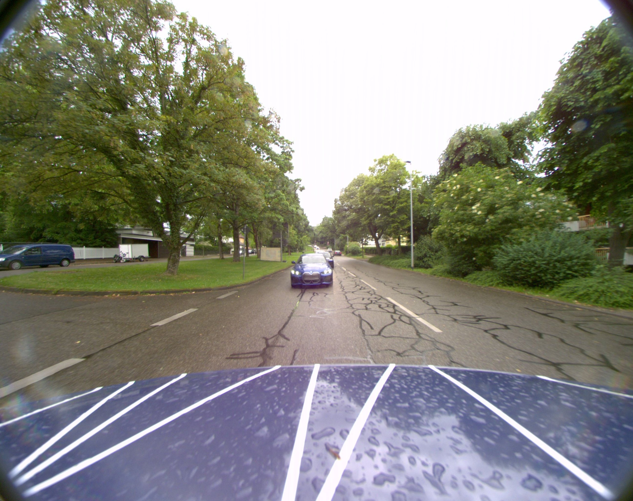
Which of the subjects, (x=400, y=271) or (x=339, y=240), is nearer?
(x=400, y=271)

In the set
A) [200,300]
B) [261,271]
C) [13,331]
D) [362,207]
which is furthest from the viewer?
[362,207]

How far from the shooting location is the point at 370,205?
23766mm

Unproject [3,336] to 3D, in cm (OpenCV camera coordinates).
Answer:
(-629, 167, 444)

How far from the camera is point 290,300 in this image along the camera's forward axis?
770 cm

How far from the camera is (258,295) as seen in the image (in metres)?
8.75

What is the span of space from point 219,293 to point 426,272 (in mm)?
13349

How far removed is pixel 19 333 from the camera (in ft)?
15.2

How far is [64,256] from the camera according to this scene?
58.3ft

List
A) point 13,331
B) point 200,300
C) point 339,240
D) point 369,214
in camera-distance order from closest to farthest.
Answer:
point 13,331 < point 200,300 < point 369,214 < point 339,240

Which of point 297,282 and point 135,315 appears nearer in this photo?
point 135,315

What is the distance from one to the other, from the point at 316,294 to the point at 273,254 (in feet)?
69.8

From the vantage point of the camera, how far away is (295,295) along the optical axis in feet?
28.2

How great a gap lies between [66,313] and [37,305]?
5.61 feet

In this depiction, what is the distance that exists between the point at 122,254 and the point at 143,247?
2.13 metres

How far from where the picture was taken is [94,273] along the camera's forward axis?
1223cm

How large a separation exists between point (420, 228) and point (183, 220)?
75.5 ft

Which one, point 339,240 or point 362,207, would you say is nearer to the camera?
point 362,207

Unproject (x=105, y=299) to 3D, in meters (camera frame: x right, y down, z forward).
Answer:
(-7.17, 1.57, 7.51)

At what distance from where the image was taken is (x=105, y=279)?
10.8 metres

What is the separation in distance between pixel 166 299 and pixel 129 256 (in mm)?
22982

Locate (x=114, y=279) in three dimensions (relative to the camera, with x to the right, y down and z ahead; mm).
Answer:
(-9932, 1320, 10884)

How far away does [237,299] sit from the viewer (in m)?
8.17
